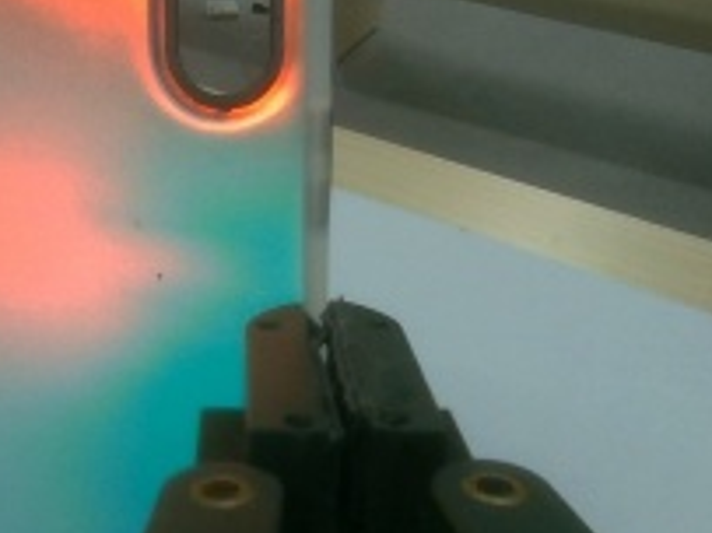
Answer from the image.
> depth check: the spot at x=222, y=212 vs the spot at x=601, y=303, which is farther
spot at x=601, y=303
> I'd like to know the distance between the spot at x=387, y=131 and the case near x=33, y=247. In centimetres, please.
183.9
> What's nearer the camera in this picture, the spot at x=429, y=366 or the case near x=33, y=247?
case near x=33, y=247
